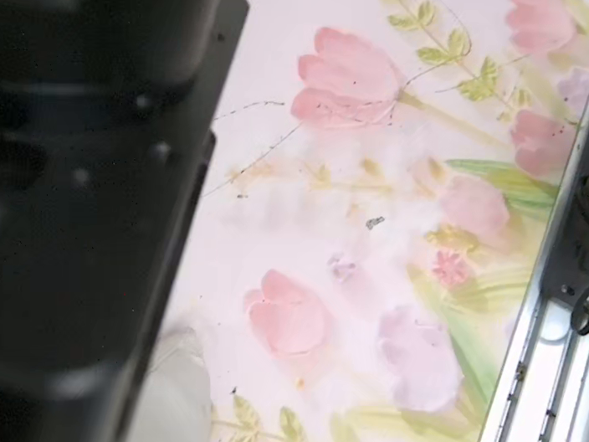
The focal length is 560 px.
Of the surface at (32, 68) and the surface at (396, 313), the surface at (32, 68) is higher.
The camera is 448 millimetres above the tabletop.
